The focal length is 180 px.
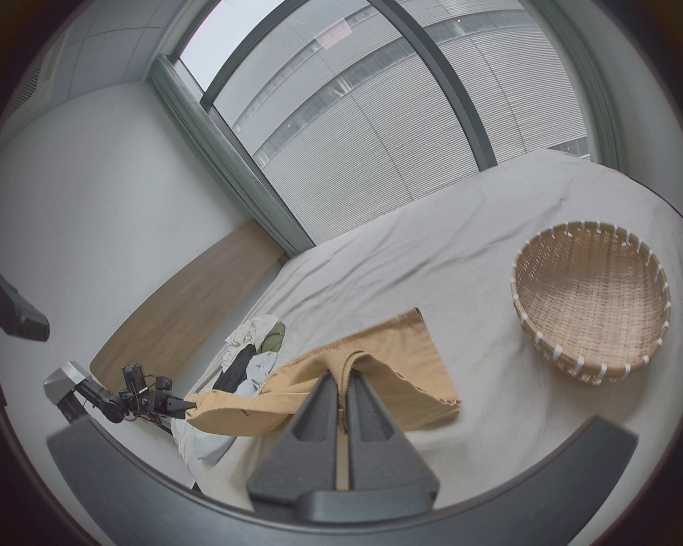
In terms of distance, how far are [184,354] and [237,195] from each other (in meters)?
1.170

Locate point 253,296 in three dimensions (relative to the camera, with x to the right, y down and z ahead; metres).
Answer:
(-0.627, 0.167, 1.256)

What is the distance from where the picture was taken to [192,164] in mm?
1108

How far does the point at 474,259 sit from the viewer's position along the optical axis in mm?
394

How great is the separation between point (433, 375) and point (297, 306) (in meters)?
0.598

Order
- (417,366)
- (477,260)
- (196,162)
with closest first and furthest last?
1. (417,366)
2. (477,260)
3. (196,162)

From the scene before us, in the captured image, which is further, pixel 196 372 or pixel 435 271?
pixel 196 372

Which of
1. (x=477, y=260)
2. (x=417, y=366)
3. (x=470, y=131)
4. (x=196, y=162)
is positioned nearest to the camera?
(x=417, y=366)

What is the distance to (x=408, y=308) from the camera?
1.357 ft

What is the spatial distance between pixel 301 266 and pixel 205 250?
0.660 metres

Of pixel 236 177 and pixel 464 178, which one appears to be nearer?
pixel 464 178

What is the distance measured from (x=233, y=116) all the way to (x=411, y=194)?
1.540 meters

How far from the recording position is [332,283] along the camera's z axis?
28.93 inches

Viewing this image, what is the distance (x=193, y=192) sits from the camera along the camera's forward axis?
1.088 m

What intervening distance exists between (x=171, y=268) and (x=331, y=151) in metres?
1.261

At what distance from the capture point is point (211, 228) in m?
1.162

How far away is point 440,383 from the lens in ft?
0.792

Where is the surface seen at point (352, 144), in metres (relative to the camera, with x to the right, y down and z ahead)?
(0.081, -0.832, 1.039)

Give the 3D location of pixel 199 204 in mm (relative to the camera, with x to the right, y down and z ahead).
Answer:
(-1042, -510, 1112)

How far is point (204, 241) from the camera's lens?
1.088m

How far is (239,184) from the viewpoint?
120.8 centimetres

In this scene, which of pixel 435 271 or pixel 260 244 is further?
pixel 260 244

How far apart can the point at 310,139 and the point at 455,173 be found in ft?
3.219
